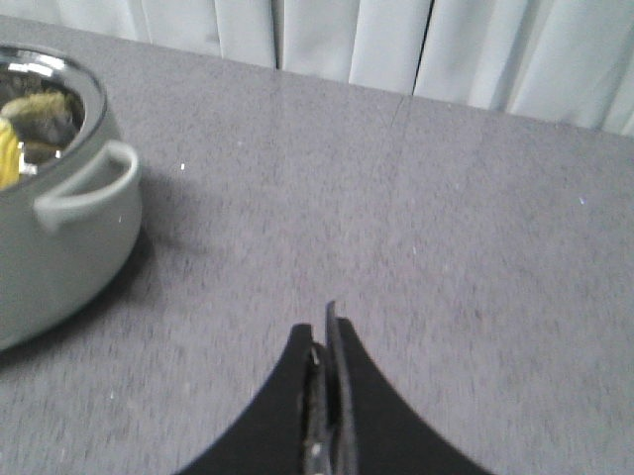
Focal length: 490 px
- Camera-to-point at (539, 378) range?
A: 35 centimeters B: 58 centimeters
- A: 35 centimeters
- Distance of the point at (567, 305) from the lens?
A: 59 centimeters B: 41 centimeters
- B: 41 centimeters
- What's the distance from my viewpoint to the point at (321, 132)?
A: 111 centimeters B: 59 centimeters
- B: 59 centimeters
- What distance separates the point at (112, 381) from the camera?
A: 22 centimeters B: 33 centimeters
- B: 33 centimeters
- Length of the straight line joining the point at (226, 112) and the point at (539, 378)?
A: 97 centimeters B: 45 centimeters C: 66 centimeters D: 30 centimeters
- B: 45 centimeters
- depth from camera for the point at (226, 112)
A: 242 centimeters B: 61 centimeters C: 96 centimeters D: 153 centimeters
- B: 61 centimeters
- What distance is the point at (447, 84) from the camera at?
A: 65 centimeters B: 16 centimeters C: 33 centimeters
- A: 65 centimeters
